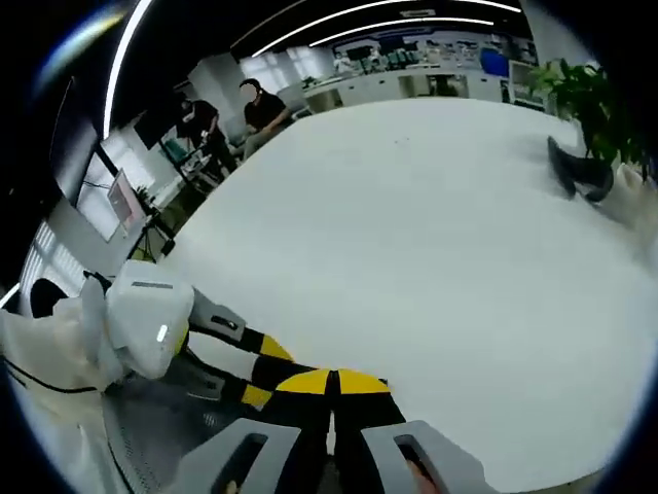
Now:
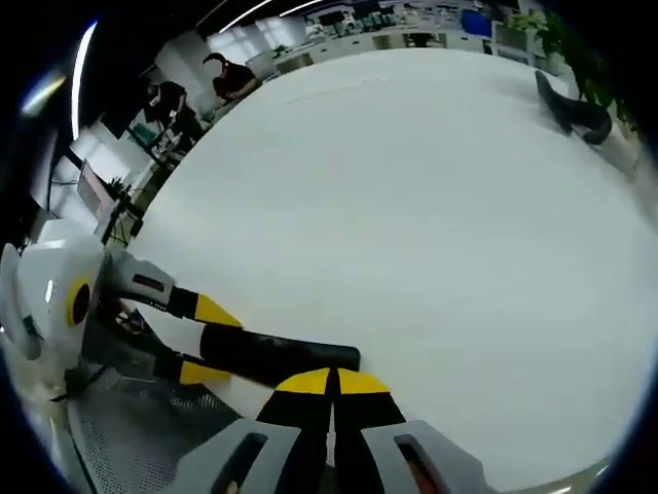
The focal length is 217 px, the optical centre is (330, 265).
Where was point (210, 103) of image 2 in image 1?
[239, 128]
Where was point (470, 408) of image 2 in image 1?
[465, 424]
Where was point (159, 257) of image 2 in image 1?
[198, 283]
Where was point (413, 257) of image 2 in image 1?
[432, 316]
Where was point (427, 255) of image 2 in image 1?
[442, 314]
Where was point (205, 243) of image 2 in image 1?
[251, 281]
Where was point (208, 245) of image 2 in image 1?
[255, 284]
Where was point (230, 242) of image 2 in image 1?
[279, 285]
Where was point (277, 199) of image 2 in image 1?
[322, 254]
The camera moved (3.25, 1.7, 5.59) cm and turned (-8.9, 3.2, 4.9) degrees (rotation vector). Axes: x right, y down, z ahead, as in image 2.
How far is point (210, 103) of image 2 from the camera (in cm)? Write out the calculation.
Match in image 1: (239, 128)
Lens distortion: too large to triangulate
Depth ≈ 180.1 cm
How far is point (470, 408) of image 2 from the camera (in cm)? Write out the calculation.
Match in image 1: (465, 424)
Lens distortion: too large to triangulate
Depth ≈ 9.6 cm
